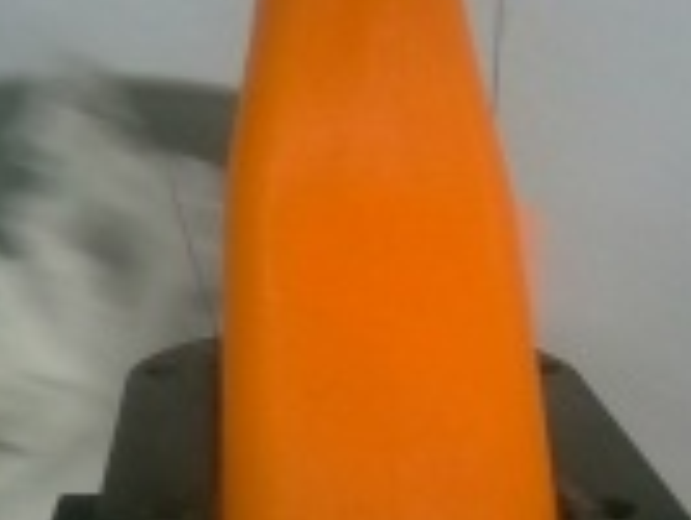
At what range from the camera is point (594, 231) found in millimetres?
176

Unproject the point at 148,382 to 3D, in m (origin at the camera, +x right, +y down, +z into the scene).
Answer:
(-0.018, 0.011, 0.102)

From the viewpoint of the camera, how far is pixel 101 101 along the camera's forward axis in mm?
196

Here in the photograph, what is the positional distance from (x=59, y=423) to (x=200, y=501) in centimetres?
9.2

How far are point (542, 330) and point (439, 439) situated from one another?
9.4 cm

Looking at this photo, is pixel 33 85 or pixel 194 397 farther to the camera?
pixel 33 85

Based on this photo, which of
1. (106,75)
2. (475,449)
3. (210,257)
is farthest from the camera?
(106,75)

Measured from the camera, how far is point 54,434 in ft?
0.538

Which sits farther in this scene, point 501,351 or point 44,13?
point 44,13

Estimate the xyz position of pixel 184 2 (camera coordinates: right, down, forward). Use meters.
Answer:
(-0.030, -0.046, 0.207)

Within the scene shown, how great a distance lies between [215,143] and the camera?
0.190 meters

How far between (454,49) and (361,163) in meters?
0.014

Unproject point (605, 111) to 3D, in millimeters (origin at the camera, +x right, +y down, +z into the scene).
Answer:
(41, -23, 188)

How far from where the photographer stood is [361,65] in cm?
9.1

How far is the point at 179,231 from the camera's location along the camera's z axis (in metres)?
0.181

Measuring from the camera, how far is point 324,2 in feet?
0.308

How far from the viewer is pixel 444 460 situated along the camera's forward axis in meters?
0.076

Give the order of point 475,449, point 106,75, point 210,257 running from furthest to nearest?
point 106,75 > point 210,257 > point 475,449

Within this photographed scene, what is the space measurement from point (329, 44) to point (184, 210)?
94 millimetres

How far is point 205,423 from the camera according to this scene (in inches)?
3.60

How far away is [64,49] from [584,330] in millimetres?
104
